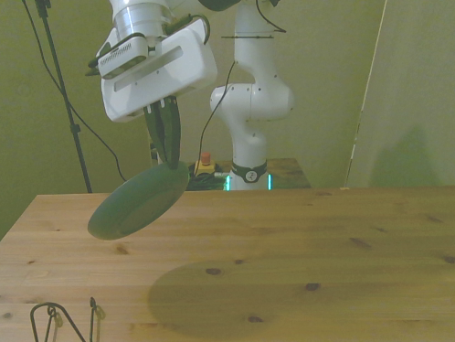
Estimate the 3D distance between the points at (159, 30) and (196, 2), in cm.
9.2
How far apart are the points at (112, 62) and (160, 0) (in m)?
0.111
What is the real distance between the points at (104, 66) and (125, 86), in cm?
5.1
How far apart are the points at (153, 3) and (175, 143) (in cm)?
19.2
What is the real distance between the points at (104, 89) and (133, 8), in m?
0.129
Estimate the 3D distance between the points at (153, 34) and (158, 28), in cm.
1.2
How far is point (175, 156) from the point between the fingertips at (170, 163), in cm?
1.3
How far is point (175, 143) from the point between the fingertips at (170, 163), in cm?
3.1
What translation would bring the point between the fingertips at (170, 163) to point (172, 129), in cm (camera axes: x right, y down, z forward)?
0.4, -4.8, -1.5
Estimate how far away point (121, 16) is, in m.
0.493
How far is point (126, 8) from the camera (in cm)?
48.8
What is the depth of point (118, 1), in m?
0.496
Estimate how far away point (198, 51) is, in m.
0.461
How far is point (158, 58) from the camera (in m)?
0.503
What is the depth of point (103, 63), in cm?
54.7
